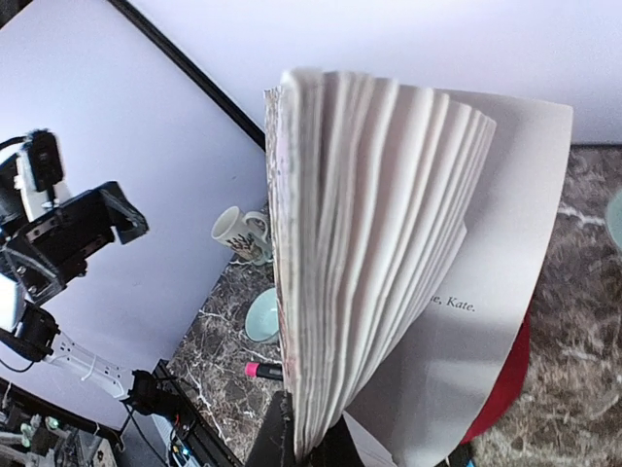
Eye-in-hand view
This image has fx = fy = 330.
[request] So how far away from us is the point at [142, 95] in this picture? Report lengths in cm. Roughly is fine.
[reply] 78 cm.
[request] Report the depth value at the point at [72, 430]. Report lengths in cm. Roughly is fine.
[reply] 95 cm.
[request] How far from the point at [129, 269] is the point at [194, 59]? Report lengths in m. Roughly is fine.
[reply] 0.61 m.
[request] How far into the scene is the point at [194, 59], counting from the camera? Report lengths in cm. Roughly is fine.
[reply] 82 cm.
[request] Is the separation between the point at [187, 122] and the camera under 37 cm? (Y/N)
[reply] N.
